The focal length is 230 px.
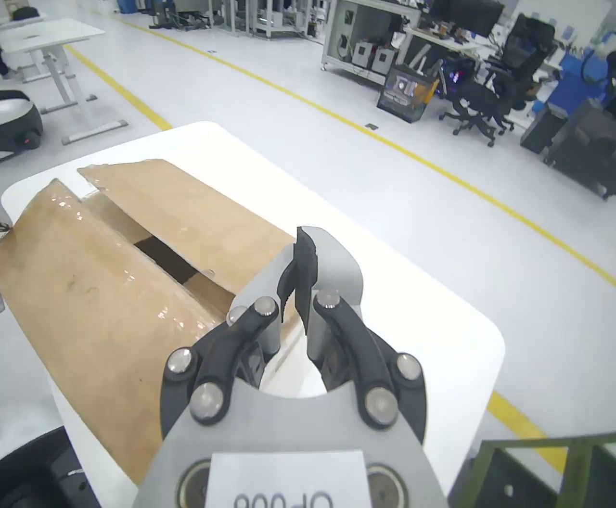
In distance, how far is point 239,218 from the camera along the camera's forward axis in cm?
29.3

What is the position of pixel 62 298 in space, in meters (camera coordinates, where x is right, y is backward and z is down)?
(-0.220, -0.210, 0.047)

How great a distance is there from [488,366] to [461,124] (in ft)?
10.799

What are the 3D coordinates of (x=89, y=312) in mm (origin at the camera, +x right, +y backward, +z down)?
(-188, -205, 58)

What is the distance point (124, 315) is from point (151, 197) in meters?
0.155

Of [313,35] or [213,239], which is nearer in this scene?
[213,239]

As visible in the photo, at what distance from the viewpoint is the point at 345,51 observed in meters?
2.963

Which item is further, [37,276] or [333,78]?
[333,78]

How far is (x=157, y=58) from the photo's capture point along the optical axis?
279.3 cm

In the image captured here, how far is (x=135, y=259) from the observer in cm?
23.8

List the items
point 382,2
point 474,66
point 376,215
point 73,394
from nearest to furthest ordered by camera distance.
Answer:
point 73,394
point 376,215
point 382,2
point 474,66

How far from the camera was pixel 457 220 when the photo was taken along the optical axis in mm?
1562

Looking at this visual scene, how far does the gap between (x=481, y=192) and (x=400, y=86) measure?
4.820 feet

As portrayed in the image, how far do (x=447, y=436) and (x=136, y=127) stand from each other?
7.941ft

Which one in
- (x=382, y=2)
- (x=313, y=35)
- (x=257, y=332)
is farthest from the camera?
(x=313, y=35)

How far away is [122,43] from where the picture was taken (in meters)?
3.080

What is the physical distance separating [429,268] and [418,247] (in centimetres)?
15.3

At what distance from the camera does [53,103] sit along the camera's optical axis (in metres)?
1.877

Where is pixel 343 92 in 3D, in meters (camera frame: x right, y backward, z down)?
(0.593, -2.761, -1.933)

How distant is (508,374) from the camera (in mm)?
984

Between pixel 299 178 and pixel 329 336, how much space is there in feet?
5.320

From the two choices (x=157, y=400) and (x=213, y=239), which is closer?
(x=157, y=400)

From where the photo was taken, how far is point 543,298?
1257mm
